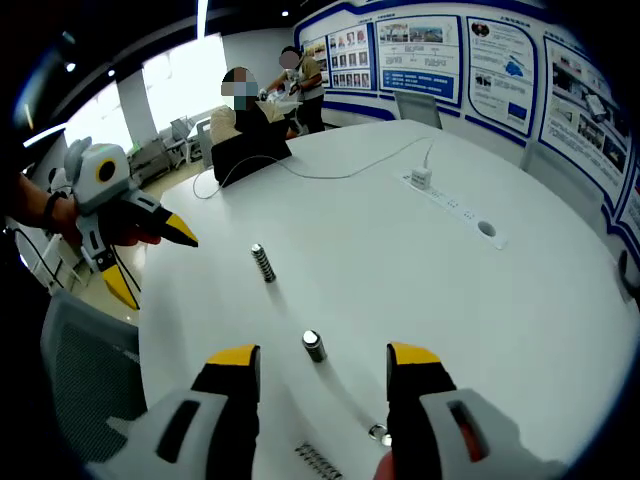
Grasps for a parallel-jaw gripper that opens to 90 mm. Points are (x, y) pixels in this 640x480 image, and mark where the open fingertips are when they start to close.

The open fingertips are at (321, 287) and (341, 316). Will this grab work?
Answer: No

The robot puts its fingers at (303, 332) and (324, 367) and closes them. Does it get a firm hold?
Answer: Yes

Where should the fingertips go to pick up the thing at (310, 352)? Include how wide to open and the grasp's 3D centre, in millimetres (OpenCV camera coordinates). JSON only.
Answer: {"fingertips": [[296, 356], [334, 341]], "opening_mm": 38, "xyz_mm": [-8, 91, 174]}

